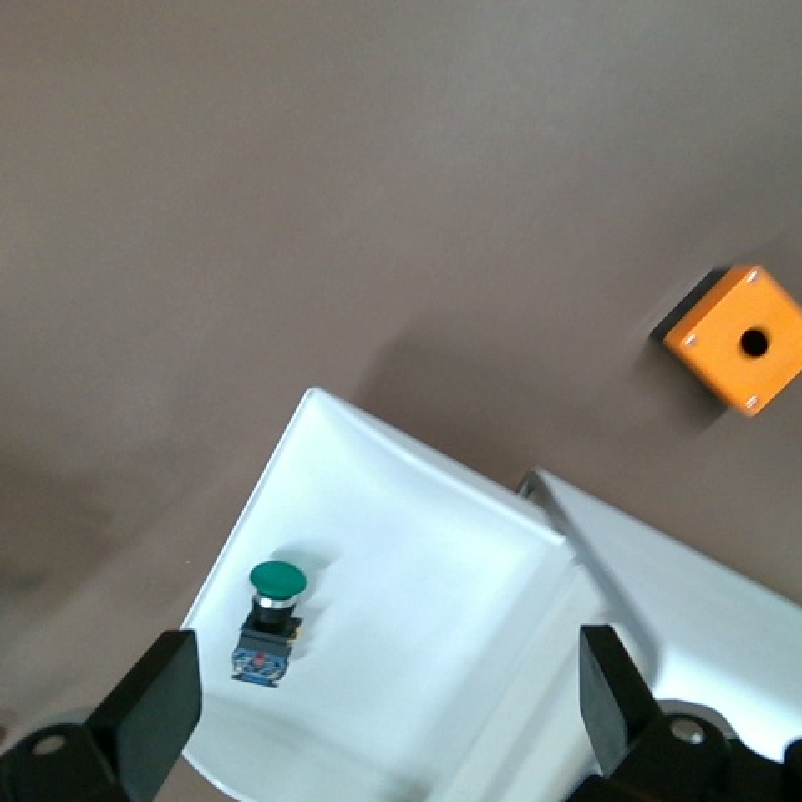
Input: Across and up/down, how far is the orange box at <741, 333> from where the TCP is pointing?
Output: 22.5 cm right, 7.5 cm up.
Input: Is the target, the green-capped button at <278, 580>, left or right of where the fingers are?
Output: Left.
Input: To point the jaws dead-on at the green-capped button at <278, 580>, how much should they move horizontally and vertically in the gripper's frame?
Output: 8.9 cm left, 8.8 cm down.
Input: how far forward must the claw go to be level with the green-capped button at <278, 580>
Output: 25.7 cm.
